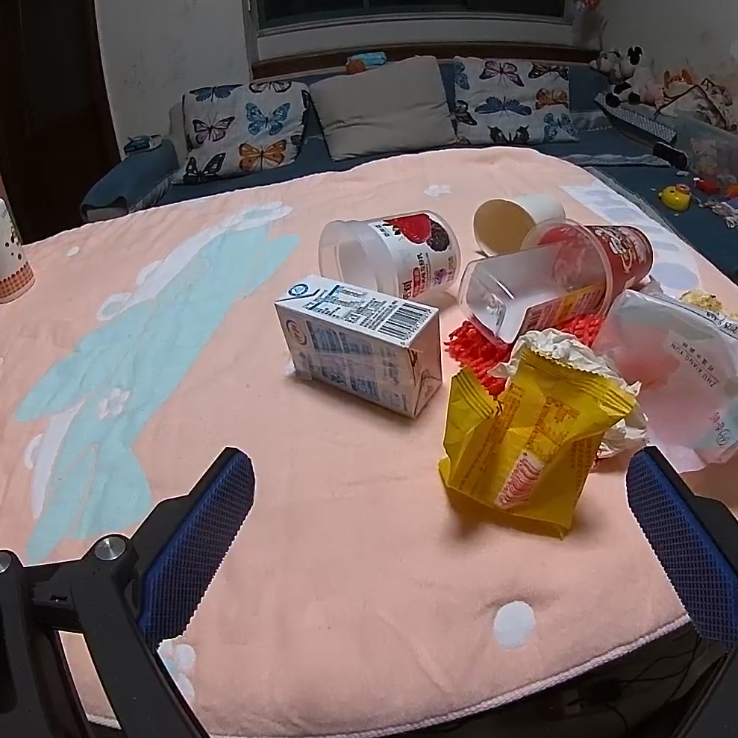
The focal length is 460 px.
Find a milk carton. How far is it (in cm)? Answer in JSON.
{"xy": [360, 342], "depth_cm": 27.4}
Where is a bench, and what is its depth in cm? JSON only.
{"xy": [304, 532], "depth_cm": 22.6}
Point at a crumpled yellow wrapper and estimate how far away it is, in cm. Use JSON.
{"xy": [527, 442], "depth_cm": 21.4}
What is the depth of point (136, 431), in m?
0.282
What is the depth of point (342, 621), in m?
0.185
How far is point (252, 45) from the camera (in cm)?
198.9
